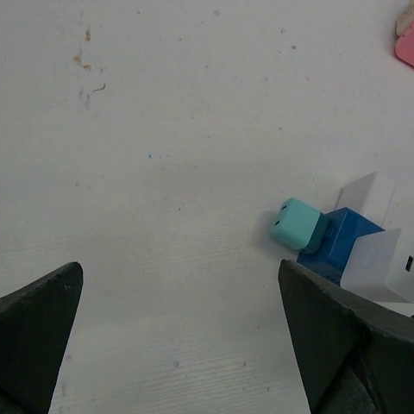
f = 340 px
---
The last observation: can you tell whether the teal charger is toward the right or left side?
right

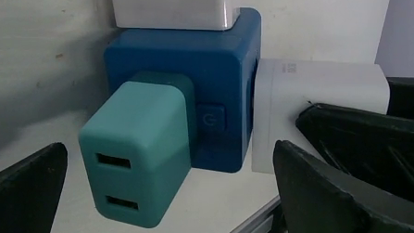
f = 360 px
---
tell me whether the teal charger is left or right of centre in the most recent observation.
left

